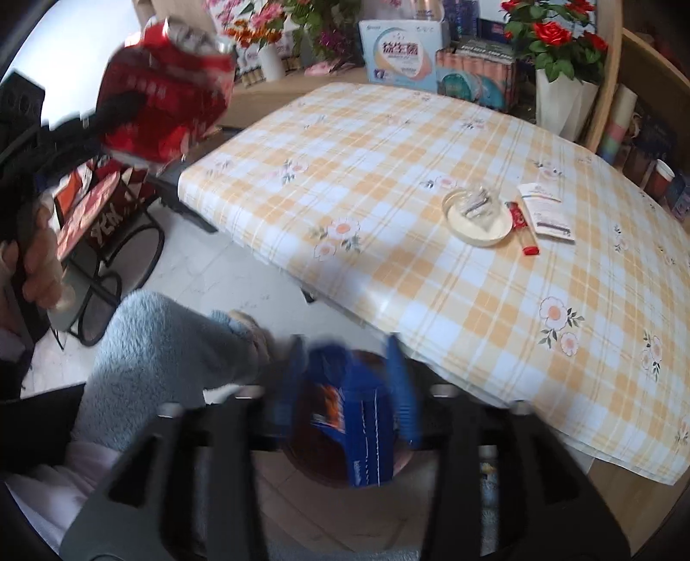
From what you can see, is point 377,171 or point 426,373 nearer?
point 426,373

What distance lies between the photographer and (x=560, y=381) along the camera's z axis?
182mm

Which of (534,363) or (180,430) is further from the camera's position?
(534,363)

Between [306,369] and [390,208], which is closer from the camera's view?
[306,369]

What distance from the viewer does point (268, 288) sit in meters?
0.901

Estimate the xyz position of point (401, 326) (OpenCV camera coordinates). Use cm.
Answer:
(5.5, 4.9, 25.5)

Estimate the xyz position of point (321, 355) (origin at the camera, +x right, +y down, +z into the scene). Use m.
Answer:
(-0.012, 0.040, 0.129)

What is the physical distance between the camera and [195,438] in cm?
6.0

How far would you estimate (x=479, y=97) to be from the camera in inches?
19.27

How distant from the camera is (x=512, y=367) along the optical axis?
0.671 feet

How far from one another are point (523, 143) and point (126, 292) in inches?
65.54

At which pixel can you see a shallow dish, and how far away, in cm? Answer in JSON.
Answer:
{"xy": [479, 218], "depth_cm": 30.0}

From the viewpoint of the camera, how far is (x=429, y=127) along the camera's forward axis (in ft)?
1.444

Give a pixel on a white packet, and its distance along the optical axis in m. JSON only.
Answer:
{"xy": [546, 212], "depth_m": 0.274}

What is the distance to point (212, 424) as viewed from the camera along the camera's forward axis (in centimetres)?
6.1

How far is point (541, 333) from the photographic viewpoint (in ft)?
0.698

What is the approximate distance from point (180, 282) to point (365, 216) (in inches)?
39.50

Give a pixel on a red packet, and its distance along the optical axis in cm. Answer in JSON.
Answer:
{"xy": [523, 233], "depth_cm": 27.3}

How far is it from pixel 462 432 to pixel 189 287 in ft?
3.755

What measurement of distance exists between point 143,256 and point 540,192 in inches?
63.93

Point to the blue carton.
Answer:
(362, 432)
